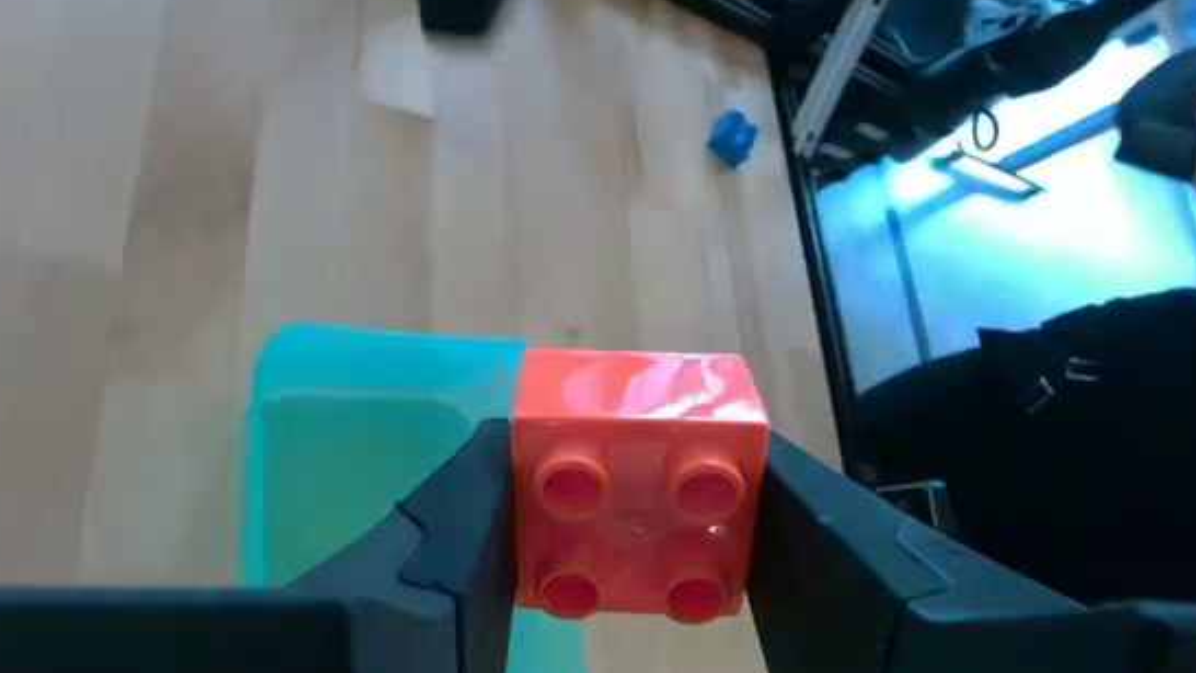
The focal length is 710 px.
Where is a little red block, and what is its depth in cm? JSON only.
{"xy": [640, 426], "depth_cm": 9.0}
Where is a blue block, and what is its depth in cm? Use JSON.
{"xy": [732, 130], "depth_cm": 57.9}
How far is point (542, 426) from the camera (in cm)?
9.1
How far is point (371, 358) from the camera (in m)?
0.311
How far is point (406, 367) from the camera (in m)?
0.324
